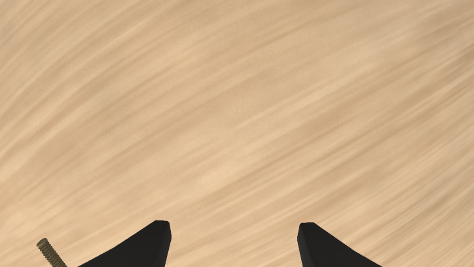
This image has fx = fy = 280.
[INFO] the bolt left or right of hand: left
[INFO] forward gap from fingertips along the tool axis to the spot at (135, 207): 0.5 centimetres
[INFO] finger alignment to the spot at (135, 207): 5.0 centimetres to the left, 0.9 centimetres up
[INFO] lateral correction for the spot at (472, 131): right
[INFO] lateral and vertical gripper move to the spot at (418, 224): 12.3 centimetres to the right, 1.9 centimetres down
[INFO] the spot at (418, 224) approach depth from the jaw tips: 1.9 centimetres
